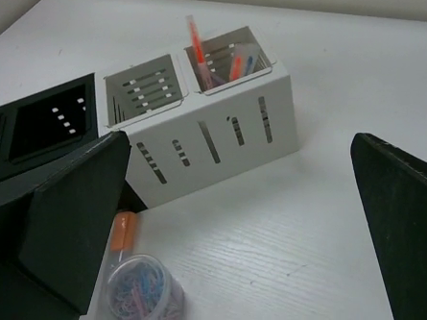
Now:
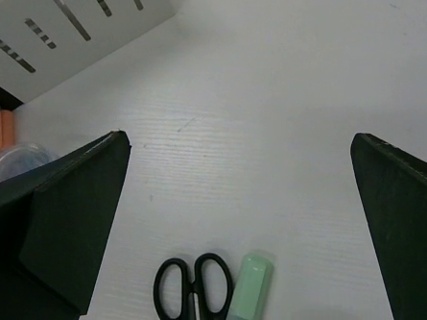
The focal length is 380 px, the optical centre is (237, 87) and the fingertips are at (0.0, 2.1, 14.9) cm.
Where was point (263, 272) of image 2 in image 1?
out of view
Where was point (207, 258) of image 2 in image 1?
out of view
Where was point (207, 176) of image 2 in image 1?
out of view
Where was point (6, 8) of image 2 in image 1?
[161, 129]
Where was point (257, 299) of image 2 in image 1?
out of view
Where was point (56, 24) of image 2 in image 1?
[195, 146]
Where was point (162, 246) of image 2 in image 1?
out of view
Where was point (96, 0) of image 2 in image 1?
[234, 129]
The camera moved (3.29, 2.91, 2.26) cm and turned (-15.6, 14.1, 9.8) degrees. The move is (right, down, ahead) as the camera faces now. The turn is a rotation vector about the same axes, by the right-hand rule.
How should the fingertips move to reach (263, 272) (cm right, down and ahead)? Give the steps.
Same point in image 1: out of view, so can't triangulate
Depth ~ 29.3 cm
Right of the camera = (x - centre x) * depth / focal length = (263 - 237) * 29.3 / 380 = 2.0 cm
Down from the camera = (y - centre y) * depth / focal length = (272 - 87) * 29.3 / 380 = 14.3 cm
Offset = (right, down, depth) - fingertips = (2.0, 14.3, 29.3) - (0.0, 2.1, 14.9) = (2.0, 12.2, 14.4) cm
Between the fingers? no
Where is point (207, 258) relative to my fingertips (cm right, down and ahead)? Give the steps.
Same point in image 1: out of view, so can't triangulate
Depth ~ 30.8 cm
Right of the camera = (x - centre x) * depth / focal length = (207 - 237) * 30.8 / 380 = -2.4 cm
Down from the camera = (y - centre y) * depth / focal length = (258 - 87) * 30.8 / 380 = 13.9 cm
Offset = (right, down, depth) - fingertips = (-2.4, 13.9, 30.8) - (0.0, 2.1, 14.9) = (-2.4, 11.8, 15.9) cm
Between the fingers? no
